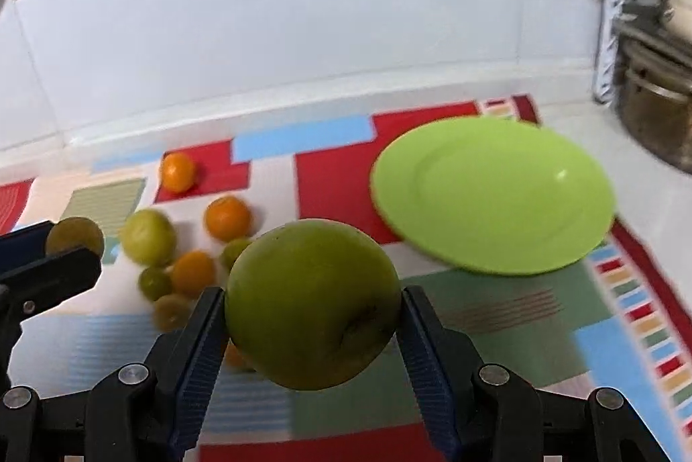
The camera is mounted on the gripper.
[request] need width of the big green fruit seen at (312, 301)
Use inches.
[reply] roughly 1.8 in
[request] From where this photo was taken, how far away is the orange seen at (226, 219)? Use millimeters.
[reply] It's about 333 mm away.
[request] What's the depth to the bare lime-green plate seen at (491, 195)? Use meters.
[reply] 0.342 m or so.
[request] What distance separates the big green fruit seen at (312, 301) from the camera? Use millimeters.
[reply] The depth is 94 mm.
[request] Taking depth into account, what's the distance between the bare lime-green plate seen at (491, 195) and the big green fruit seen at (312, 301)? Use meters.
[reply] roughly 0.294 m
